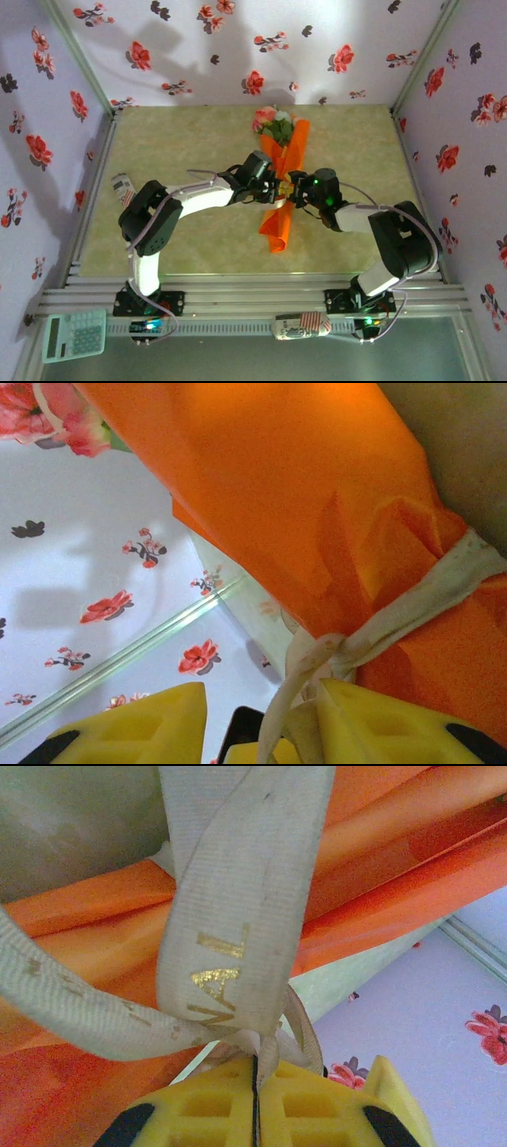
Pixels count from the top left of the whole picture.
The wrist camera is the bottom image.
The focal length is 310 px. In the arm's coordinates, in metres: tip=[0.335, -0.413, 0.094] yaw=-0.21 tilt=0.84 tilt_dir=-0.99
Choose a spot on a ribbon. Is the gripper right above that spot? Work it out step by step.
Ribbon: at (230, 925)
Spot straight below the gripper: (144, 902)
Gap right in the picture ≈ 0.006 m
Gap up in the picture ≈ 0.043 m (measured parallel to the ground, though from here the point appears below the landing spot)
Picture right, in the arm's axes = (cos(yaw), sin(yaw)) = (cos(-0.21), sin(-0.21)) = (0.978, -0.208)
Picture up, in the arm's axes = (-sin(yaw), cos(yaw)) = (0.208, 0.978)
Move = gap right · picture right + gap up · picture up = 0.006 · (0.978, -0.208) + 0.043 · (0.208, 0.978) = (0.015, 0.041) m
Target = tip + move = (0.335, -0.413) + (0.015, 0.041) = (0.350, -0.372) m
Length of the move = √(0.015² + 0.041²) = 0.044 m
Lined up (within 0.02 m)? 0.044 ≥ 0.02, so no
